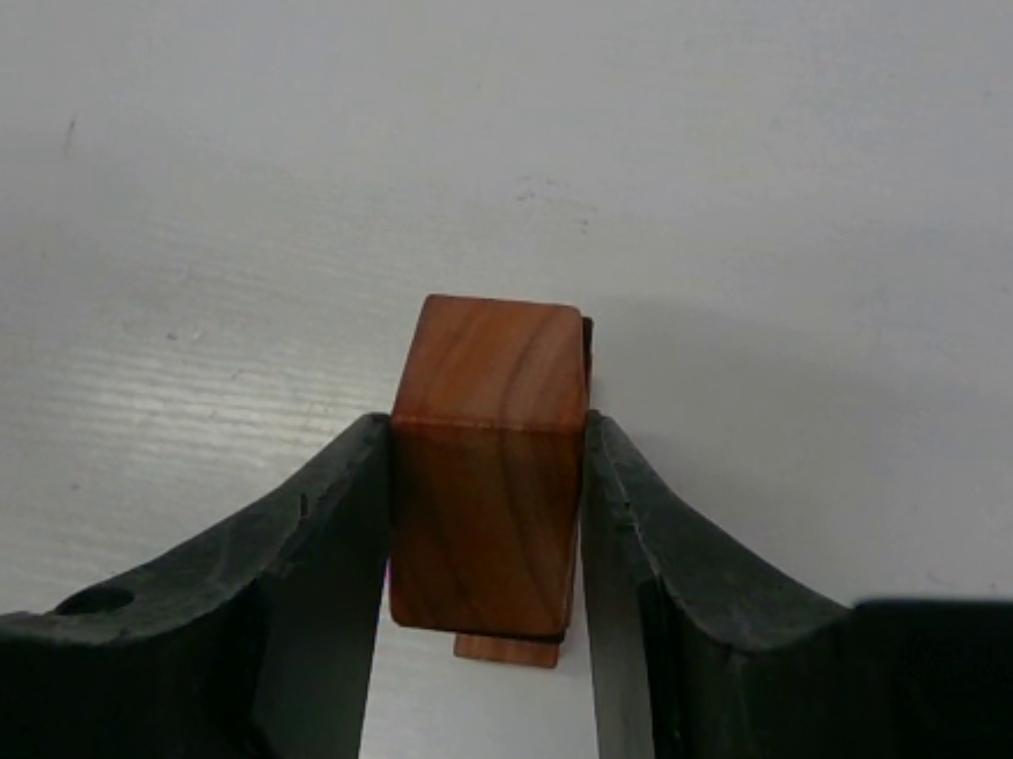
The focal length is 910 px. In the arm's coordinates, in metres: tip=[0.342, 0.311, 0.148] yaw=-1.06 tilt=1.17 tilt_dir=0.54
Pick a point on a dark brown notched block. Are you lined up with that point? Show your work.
Dark brown notched block: at (491, 394)
Where the gripper would land, going straight down: (485, 438)
Offset right in the picture ≈ 0.001 m
Offset up in the picture ≈ 0.006 m
Picture right, in the arm's axes = (cos(yaw), sin(yaw)) = (cos(-1.06), sin(-1.06)) = (0.489, -0.872)
Picture up, in the arm's axes = (-sin(yaw), cos(yaw)) = (0.872, 0.489)
Move = offset right × picture right + offset up × picture up = 0.001 × (0.489, -0.872) + 0.006 × (0.872, 0.489) = (0.006, 0.002) m
Target = tip + move = (0.342, 0.311) + (0.006, 0.002) = (0.348, 0.313) m
Length of the move = √(0.006² + 0.002²) = 0.006 m
Lined up (within 0.02 m)? 0.006 < 0.02, so yes
